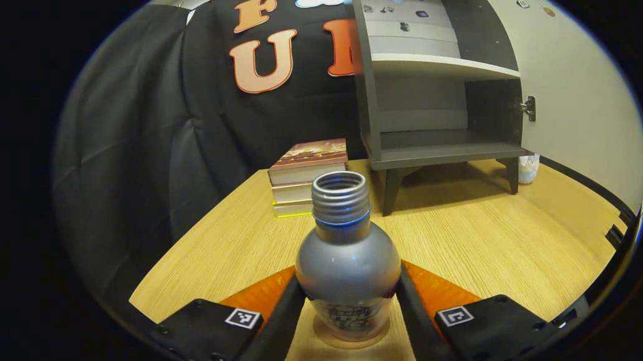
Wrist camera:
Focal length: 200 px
viewer distance to the spot at [242, 77] - 75.4 cm
the spot at [471, 88] camera depth - 42.4 cm
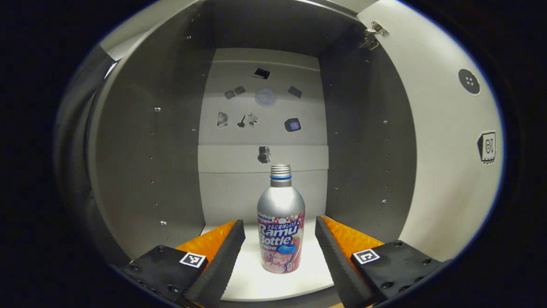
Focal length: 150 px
viewer distance to the spot at [186, 74] - 22.7 cm
the spot at [243, 145] camera depth - 38.6 cm
